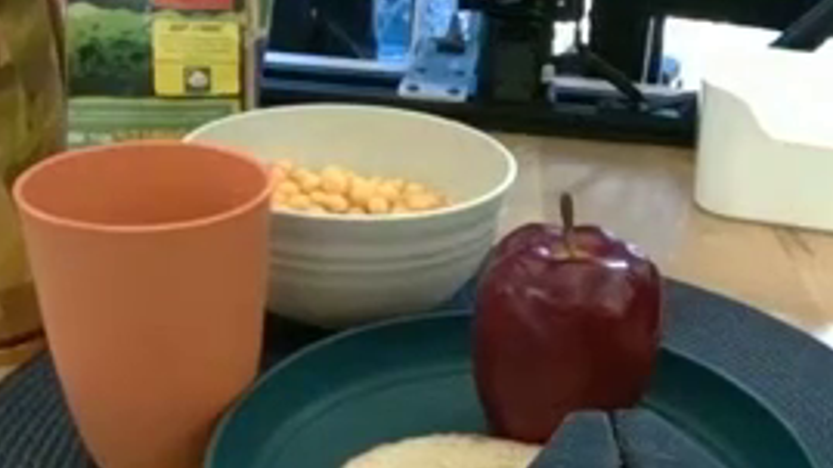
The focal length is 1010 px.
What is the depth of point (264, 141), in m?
0.506
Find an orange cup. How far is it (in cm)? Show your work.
Position in the image: (134, 326)
Edges: (49, 334), (263, 286)
Size in the image = √((263 − 49)² + (334 − 286)²) = 219 px
Physical size ≈ 6.7 cm
Depth = focal length × physical size ÷ size in the image = 1010 × 6.7 ÷ 219 = 30.9 cm
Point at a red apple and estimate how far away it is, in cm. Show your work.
Position in the image: (568, 292)
Edges: (475, 319), (661, 319)
Size in the image = 661 − 475 = 186 px
Physical size ≈ 6.3 cm
Depth = focal length × physical size ÷ size in the image = 1010 × 6.3 ÷ 186 = 34.2 cm
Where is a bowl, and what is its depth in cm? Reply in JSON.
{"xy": [360, 268], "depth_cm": 40.2}
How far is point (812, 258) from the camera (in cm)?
58.5
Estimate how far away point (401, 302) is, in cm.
42.2
